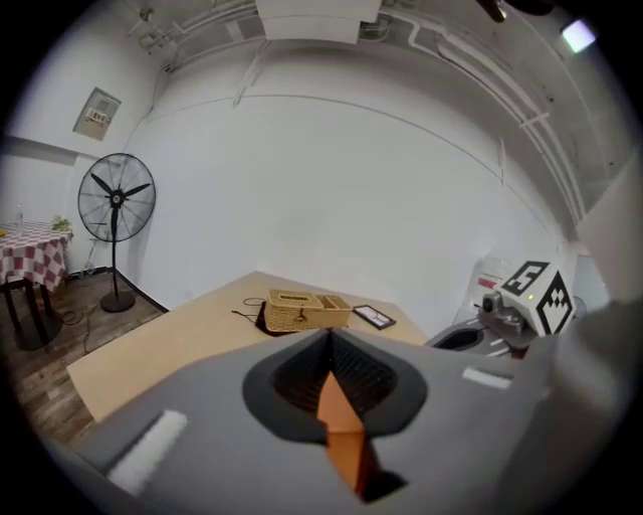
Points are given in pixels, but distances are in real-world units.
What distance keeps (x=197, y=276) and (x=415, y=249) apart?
1.63 metres

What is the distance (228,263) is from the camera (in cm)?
96.7

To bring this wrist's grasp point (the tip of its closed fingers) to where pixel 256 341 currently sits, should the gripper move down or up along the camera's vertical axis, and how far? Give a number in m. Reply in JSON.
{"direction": "down", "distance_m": 0.186}

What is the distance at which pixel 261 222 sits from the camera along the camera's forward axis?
36.75 inches

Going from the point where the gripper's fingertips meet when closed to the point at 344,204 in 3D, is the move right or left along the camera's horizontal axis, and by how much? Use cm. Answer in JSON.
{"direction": "right", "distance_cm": 11.8}

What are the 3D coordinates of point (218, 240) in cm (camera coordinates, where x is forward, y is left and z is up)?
(95.3, 75.2, 10.7)

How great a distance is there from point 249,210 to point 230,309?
68.5 centimetres

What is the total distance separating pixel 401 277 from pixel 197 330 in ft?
3.56

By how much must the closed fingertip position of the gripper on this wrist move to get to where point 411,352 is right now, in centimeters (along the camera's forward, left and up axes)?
(-5.1, -3.4, 0.7)

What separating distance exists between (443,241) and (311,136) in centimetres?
117.7

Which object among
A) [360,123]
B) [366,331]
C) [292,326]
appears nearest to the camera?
[292,326]

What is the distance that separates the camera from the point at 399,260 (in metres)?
0.94

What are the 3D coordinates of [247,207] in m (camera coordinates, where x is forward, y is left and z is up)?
(0.925, 0.509, 0.322)

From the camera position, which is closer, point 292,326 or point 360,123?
point 292,326

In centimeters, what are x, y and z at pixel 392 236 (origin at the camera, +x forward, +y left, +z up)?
(92.8, -44.3, 12.3)

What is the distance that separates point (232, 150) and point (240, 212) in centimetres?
49.8

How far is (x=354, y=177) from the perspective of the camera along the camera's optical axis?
2.921ft

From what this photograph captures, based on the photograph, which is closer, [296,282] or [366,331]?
[366,331]

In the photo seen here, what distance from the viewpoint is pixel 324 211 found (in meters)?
0.92

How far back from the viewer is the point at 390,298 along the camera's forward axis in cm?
97.7

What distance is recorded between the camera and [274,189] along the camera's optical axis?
2.982 feet

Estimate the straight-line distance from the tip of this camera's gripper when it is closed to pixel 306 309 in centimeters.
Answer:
36.8

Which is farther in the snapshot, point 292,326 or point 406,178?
point 406,178

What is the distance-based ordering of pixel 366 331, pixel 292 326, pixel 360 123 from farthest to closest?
1. pixel 360 123
2. pixel 366 331
3. pixel 292 326

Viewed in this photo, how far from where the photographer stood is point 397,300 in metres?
0.98

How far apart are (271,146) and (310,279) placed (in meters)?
0.95

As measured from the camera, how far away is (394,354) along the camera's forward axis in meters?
0.06
